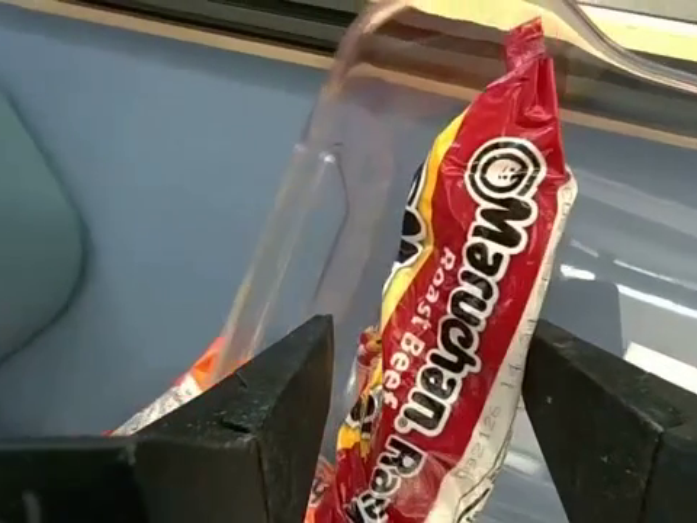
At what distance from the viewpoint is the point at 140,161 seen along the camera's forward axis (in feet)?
0.807

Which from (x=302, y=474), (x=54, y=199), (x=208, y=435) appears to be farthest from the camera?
(x=54, y=199)

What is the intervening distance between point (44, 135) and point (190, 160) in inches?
3.50

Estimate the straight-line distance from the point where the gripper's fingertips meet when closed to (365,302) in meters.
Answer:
0.105

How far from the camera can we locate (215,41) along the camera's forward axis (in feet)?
0.769

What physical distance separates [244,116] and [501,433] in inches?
7.50

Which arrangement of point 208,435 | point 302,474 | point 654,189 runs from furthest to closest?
point 654,189, point 302,474, point 208,435

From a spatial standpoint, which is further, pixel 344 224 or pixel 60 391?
pixel 60 391

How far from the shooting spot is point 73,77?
10.16 inches

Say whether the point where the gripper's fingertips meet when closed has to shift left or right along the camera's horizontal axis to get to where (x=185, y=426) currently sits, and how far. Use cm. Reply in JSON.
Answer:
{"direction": "left", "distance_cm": 4.1}

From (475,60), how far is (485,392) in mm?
153

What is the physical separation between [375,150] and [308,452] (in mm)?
154

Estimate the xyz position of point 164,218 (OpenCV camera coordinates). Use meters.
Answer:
(-0.090, -0.021, 0.241)

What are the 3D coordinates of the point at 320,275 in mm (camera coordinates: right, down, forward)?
(-12, 6, 219)

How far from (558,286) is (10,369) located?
281 millimetres

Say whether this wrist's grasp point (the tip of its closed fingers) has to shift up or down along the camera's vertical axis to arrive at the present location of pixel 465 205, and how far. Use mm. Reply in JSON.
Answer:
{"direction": "up", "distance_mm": 29}

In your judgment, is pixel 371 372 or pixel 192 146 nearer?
pixel 371 372

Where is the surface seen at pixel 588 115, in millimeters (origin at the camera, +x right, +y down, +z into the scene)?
(99, -60, 185)

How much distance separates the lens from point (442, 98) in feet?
0.666

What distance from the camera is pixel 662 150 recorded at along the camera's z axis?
0.177 metres

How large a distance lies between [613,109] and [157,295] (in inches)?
8.83

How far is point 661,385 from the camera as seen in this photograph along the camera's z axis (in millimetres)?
67

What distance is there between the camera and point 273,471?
0.068 metres

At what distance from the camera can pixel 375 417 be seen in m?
0.098

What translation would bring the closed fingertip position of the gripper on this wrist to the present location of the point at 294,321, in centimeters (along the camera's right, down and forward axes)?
(-4.5, 1.0, 11.4)

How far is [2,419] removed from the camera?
0.268m

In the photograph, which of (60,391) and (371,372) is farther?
(60,391)
